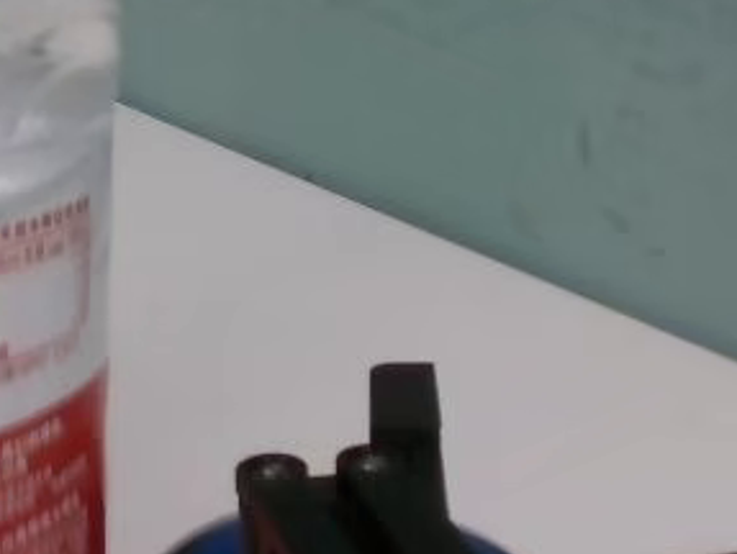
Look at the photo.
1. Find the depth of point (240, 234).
about 512 mm
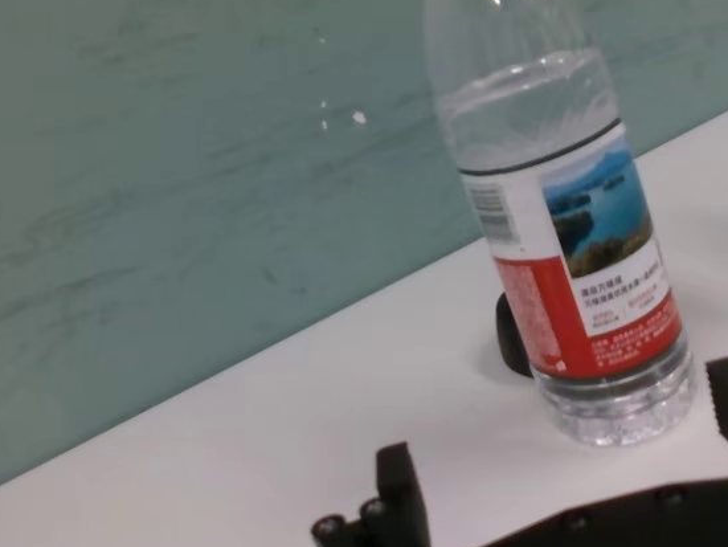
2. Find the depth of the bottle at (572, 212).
about 279 mm
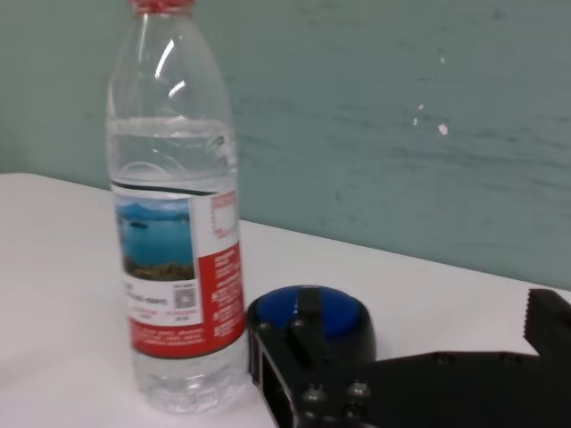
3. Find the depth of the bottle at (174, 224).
about 253 mm
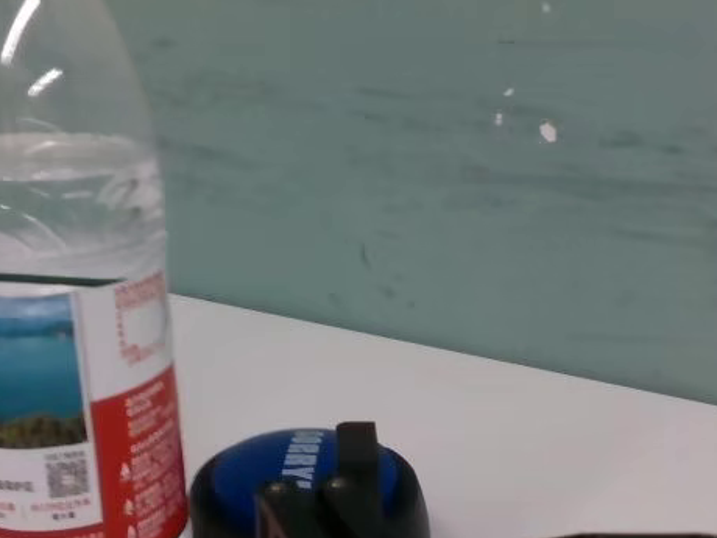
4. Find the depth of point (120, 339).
about 243 mm
